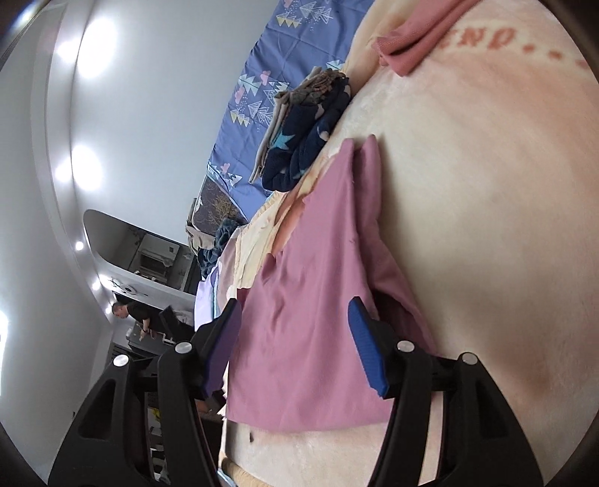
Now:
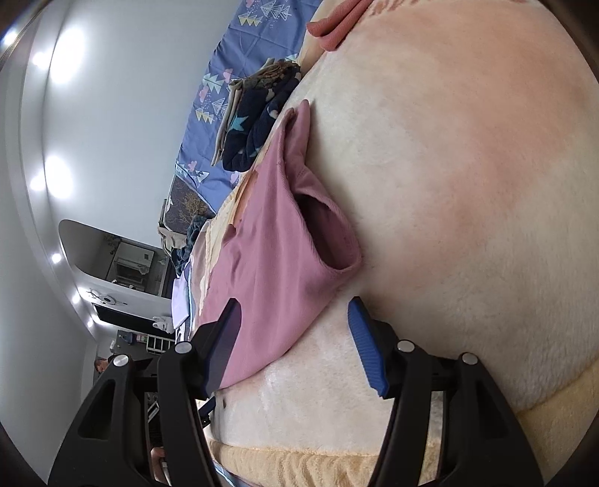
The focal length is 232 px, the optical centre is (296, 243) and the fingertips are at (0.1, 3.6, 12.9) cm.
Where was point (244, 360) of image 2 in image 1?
[283, 415]
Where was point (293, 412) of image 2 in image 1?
[334, 481]
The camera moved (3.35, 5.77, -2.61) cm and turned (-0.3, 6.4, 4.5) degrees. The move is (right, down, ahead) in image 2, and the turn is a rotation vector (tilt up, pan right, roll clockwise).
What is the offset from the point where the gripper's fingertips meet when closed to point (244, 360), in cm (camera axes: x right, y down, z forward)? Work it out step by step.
Same point in image 1: (283, 415)
Lens distortion: too large to triangulate
Estimated depth ≈ 20.7 cm
Right of the camera ≈ -5.2 cm
Down from the camera ≈ 11.8 cm
Offset = (right, down, depth) - fingertips = (-5.2, 11.8, 20.7) - (0.1, 3.6, 12.9) = (-5.3, 8.2, 7.8) cm
Is that point where the fingertips would close? no
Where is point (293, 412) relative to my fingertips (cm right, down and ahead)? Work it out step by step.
Same point in image 1: (334, 481)
Lens distortion: too large to triangulate
Estimated depth ≈ 13.3 cm
Right of the camera ≈ -0.2 cm
Down from the camera ≈ 12.1 cm
Offset = (right, down, depth) - fingertips = (-0.2, 12.1, 13.3) - (0.1, 3.6, 12.9) = (-0.3, 8.5, 0.4) cm
Is that point where the fingertips would close? no
